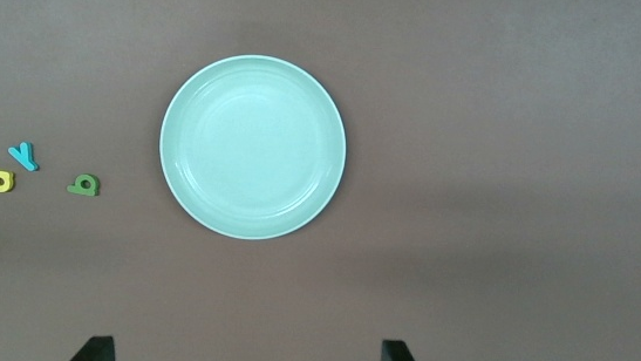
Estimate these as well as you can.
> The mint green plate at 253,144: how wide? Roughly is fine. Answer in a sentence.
To fit around the mint green plate at 253,144, the fingers should spread 20 cm.
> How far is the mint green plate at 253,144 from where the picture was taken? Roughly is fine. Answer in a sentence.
The distance between the lens and the mint green plate at 253,144 is 51 cm.
